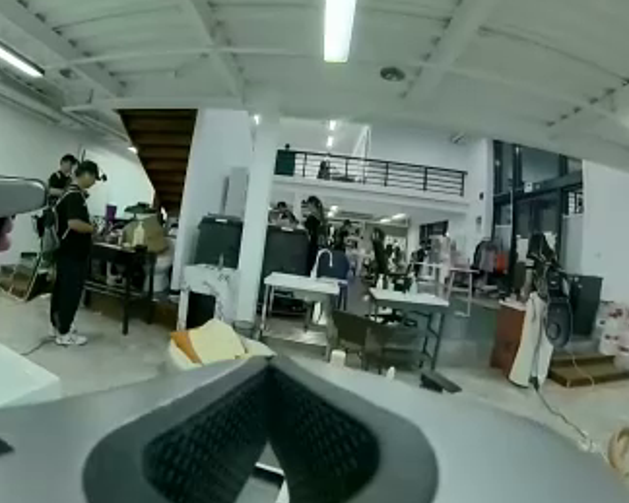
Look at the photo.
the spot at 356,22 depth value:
1.9 meters
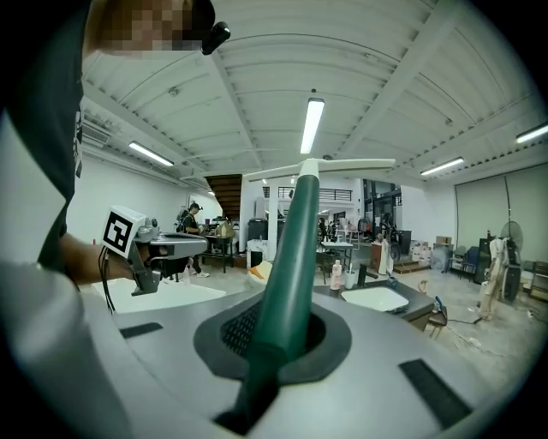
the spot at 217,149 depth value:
2.6 meters
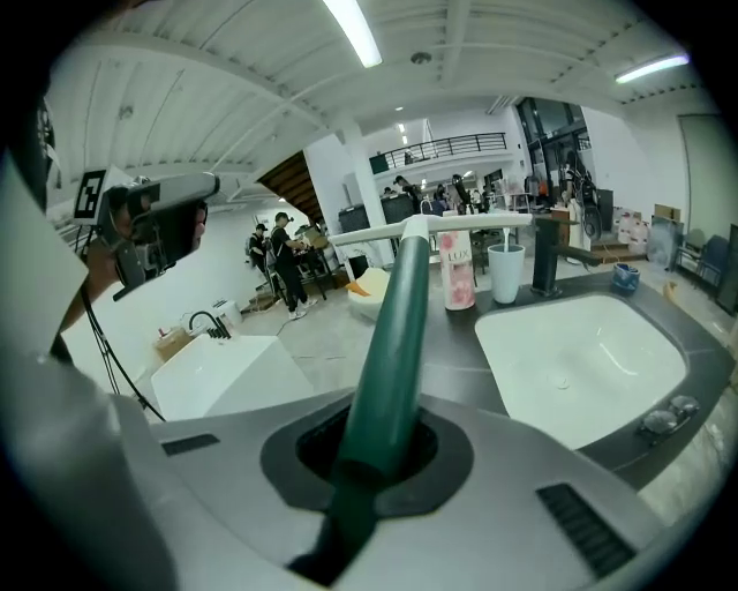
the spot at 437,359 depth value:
0.3 meters
